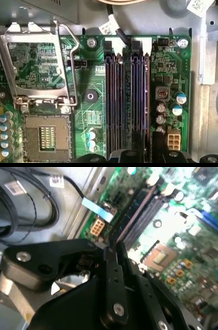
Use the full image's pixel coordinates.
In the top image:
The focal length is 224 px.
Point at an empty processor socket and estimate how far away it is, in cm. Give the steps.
Pixel: (43, 137)
Edges: (23, 138), (69, 138)
Apparent span = 69 - 23 = 46 px
Physical span ≈ 3.9 cm
Depth = focal length * physical span / apparent span = 224 * 3.9 / 46 = 19.0 cm
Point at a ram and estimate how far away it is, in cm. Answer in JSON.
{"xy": [147, 108], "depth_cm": 16.7}
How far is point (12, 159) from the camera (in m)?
0.192
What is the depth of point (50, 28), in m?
0.157
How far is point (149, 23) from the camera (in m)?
0.184
